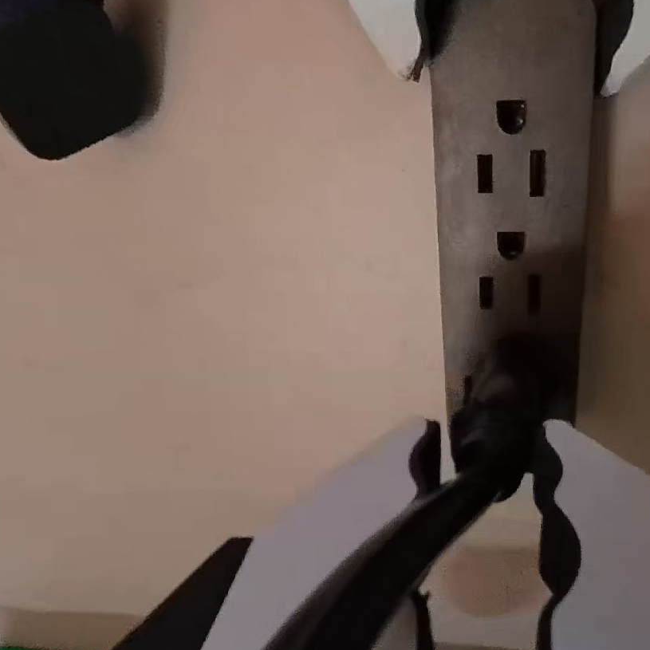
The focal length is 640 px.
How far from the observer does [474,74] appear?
0.163 meters

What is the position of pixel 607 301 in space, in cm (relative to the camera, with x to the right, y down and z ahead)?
(8.5, -0.8, 18.5)

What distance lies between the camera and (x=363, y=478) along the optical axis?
4.16 inches

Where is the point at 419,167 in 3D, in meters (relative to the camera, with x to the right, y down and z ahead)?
(0.030, -0.043, 0.196)

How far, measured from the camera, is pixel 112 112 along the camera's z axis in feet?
0.676

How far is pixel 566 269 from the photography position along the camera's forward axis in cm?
16.6

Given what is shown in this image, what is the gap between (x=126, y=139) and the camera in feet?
0.735

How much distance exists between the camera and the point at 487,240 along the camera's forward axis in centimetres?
17.0

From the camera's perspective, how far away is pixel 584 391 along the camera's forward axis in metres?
0.195

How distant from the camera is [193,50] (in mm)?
210

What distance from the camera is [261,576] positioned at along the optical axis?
8.6cm
